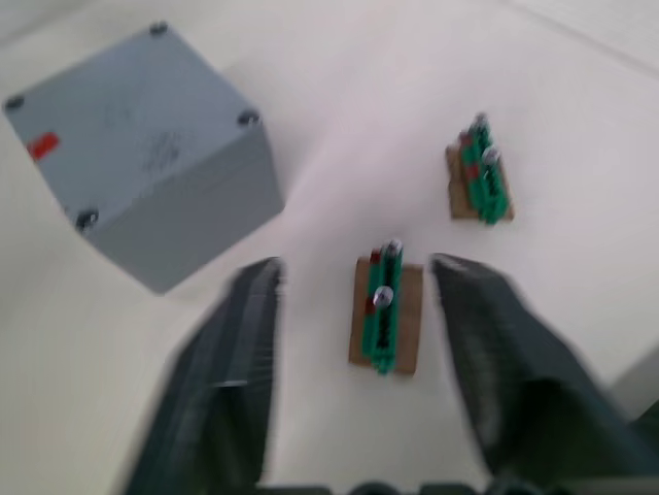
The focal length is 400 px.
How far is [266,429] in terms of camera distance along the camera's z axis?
0.238ft

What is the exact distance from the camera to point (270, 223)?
0.185m

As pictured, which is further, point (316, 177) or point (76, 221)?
point (316, 177)

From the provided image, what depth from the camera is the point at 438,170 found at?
192mm

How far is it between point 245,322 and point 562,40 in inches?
9.91

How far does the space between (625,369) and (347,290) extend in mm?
106

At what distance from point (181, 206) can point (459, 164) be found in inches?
4.93

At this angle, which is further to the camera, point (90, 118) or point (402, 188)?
point (402, 188)

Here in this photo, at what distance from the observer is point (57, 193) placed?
0.128m

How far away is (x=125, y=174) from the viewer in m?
0.131

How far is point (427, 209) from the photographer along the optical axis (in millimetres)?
182

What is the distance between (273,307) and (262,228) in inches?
4.13

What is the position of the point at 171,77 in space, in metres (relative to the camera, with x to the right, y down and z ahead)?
(-0.060, -0.064, 0.153)

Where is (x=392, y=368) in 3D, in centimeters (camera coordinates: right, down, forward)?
(2.3, 4.3, 14.4)

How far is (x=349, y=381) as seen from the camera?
14.6 cm

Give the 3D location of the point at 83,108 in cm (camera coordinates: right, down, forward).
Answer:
(-9.0, -5.1, 14.7)

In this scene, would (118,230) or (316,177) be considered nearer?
(118,230)

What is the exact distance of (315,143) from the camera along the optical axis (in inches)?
8.03

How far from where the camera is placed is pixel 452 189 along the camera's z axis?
0.605ft

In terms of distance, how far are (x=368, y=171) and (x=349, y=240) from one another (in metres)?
0.039
